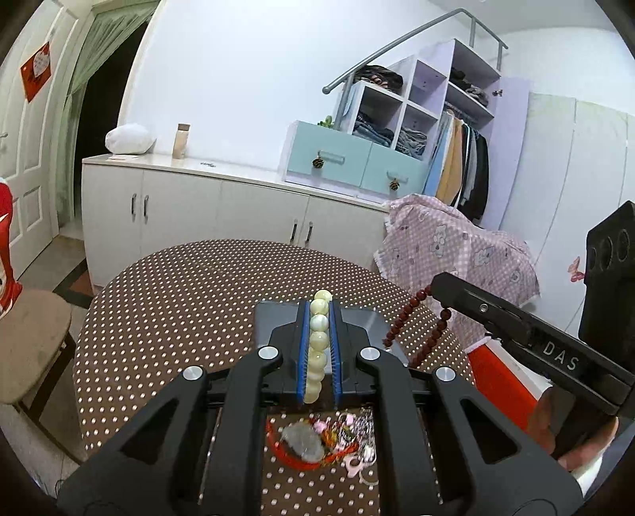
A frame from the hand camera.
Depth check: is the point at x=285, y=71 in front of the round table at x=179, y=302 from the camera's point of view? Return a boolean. false
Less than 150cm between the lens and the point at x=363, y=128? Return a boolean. true
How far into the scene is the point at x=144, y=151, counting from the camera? 104.5cm
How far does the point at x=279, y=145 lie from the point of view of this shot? 132.1cm
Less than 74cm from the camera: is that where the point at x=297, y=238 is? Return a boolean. false
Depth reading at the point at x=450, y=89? 109.4cm
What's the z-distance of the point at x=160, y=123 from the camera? 109.4cm
